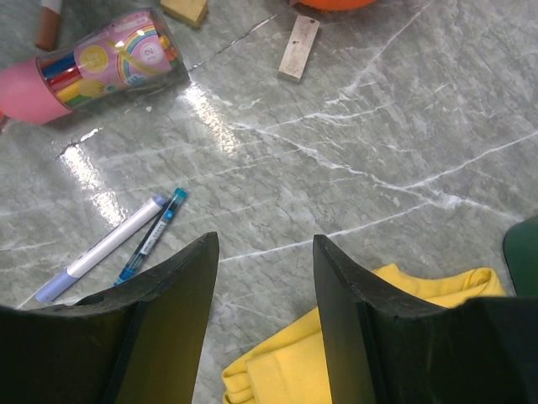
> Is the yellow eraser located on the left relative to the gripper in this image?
yes
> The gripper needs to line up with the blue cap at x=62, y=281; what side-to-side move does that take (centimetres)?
left: 16.2 centimeters
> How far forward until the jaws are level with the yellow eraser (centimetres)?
20.7 centimeters
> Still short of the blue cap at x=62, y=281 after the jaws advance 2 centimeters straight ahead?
yes
